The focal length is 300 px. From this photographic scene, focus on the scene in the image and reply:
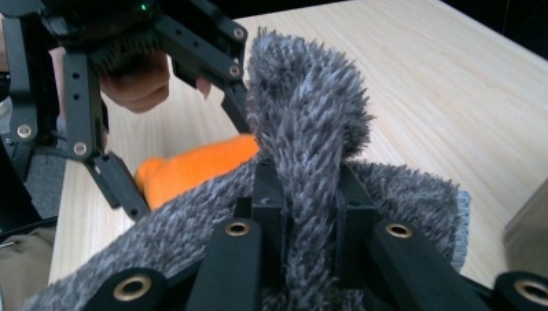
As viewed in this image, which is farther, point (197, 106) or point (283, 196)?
point (197, 106)

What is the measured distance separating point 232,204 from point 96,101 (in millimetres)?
95

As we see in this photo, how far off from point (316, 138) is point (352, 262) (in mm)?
32

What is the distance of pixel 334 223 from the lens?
77 millimetres

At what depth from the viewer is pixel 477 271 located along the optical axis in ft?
0.720

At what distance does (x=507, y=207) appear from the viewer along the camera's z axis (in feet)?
0.842

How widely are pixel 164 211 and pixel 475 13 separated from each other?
5.706ft

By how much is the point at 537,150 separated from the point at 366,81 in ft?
0.622

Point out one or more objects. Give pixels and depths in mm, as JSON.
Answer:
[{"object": "grey fuzzy cloth", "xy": [309, 132], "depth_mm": 77}]

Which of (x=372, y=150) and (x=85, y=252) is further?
(x=372, y=150)

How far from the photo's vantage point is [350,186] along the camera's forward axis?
80 mm

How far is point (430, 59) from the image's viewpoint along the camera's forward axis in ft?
1.354

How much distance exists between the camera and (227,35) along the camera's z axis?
0.159 metres

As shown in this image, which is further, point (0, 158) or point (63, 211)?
point (0, 158)

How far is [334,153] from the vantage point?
0.078 meters

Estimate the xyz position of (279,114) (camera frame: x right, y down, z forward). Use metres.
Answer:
(0.001, -0.011, 0.080)

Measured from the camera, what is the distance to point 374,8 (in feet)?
1.711

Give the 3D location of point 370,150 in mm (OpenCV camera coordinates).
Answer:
(96, -5, 300)
